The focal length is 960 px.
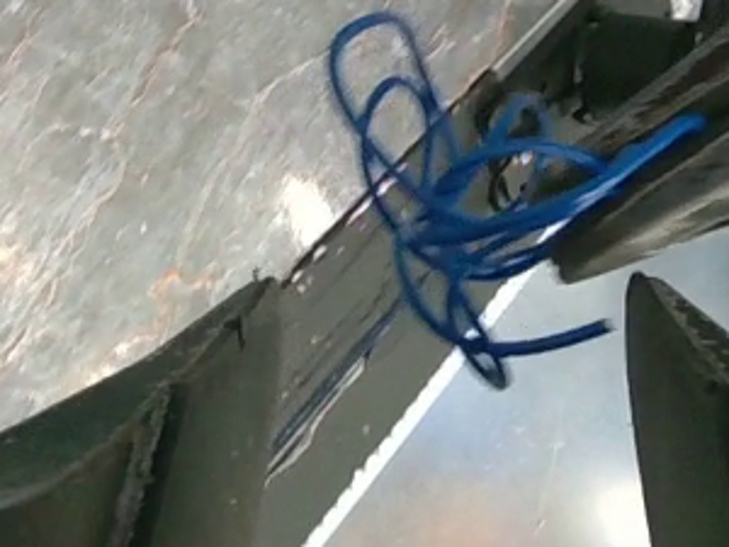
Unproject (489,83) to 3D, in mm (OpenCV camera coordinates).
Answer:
(64, -97, 477)

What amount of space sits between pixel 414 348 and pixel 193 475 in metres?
0.381

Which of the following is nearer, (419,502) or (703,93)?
(703,93)

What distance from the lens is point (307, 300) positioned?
42.0cm

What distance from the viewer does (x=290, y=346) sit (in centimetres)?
41.8

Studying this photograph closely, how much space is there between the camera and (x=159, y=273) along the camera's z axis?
36.0 centimetres

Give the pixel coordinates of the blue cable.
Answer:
(431, 210)

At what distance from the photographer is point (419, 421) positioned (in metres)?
0.501

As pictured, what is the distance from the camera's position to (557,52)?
0.505 meters

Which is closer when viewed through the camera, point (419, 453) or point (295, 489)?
point (295, 489)

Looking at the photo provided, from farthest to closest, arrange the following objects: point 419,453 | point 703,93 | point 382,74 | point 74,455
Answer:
point 419,453, point 382,74, point 703,93, point 74,455

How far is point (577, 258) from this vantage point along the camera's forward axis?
0.445ft

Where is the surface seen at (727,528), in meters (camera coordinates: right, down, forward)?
(0.035, 0.025, 0.091)

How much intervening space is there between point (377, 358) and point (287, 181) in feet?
0.358

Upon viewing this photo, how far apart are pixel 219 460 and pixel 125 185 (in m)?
0.240

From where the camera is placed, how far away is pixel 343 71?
40.3 centimetres

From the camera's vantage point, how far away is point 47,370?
13.29 inches

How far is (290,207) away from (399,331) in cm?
10.0
